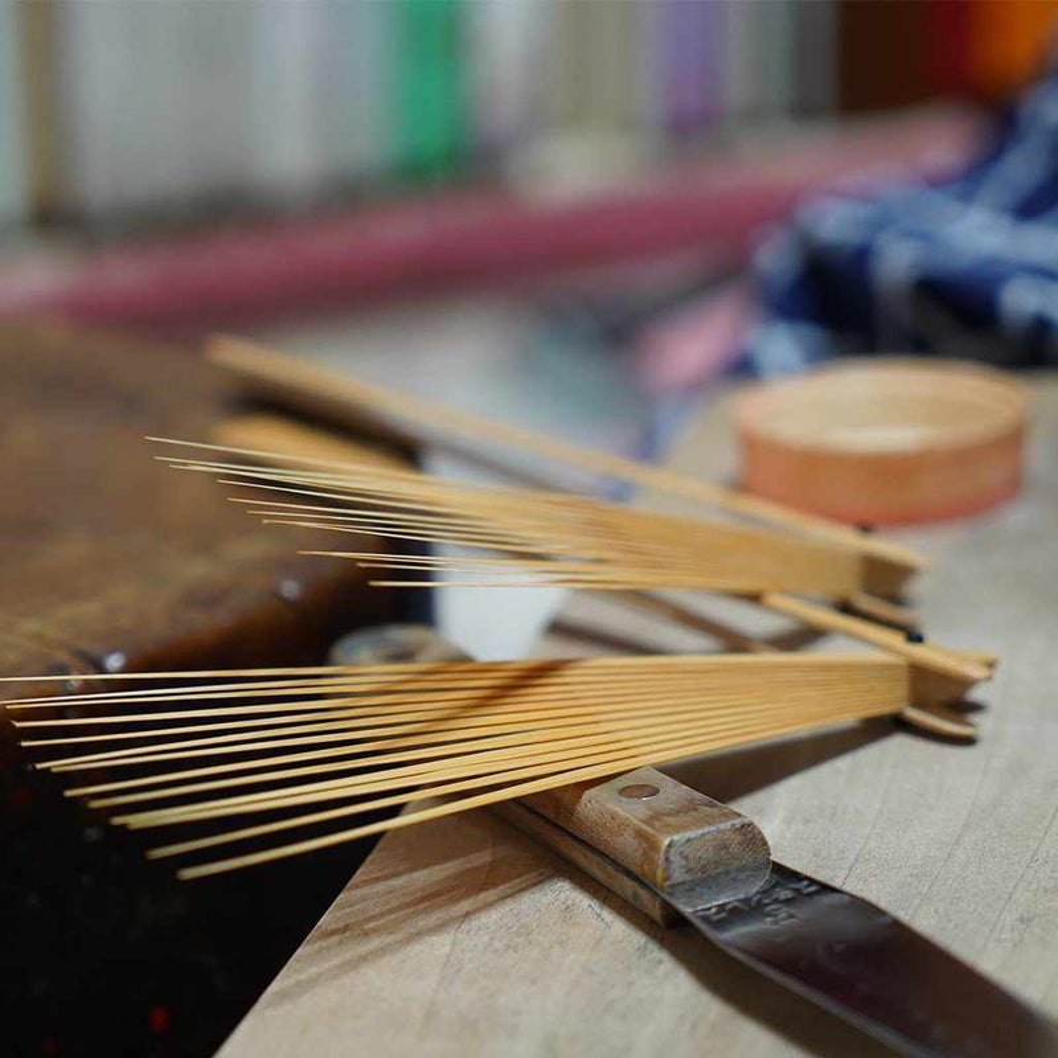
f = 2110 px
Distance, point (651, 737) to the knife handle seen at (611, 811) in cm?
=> 3.3 centimetres.
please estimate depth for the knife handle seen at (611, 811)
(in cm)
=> 48.7 centimetres.
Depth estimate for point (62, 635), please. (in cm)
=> 56.8 centimetres.
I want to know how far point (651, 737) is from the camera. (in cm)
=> 51.5 centimetres.
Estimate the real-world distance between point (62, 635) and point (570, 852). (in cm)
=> 15.8 centimetres.
